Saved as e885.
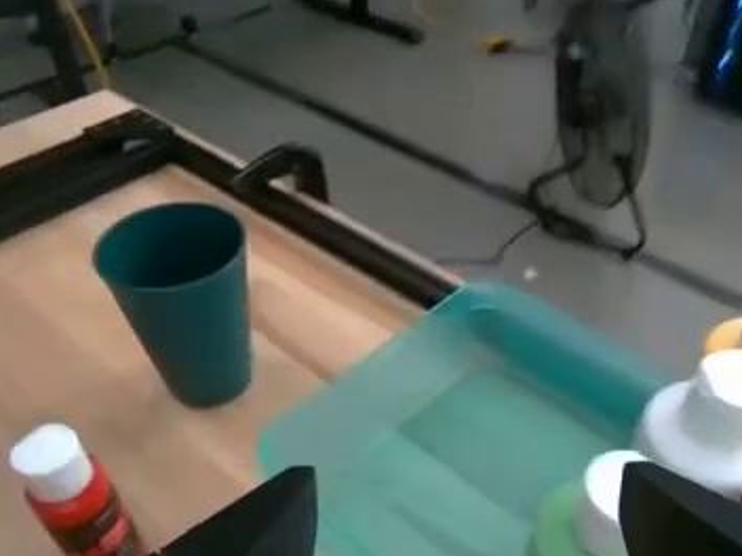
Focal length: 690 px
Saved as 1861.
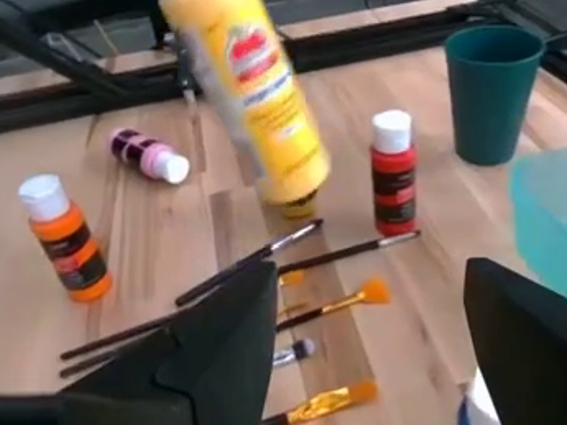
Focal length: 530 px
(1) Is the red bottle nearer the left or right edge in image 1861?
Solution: Right.
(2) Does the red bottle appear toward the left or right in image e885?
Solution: Left.
